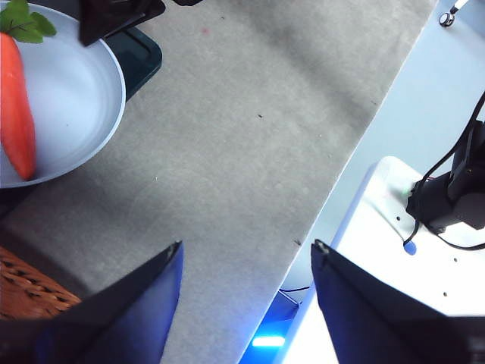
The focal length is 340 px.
If the wrist camera were remounted upside down, on which side of the carrot would the gripper show up in its photos, left or right?
Left.

Would swinging the camera right bring the carrot closer to the middle of the image?
No.

Suppose someone pokes the brown wicker basket at x=31, y=295 so it slides right in the picture; does it go toward the centre or away from the centre of the frame?
Toward the centre.

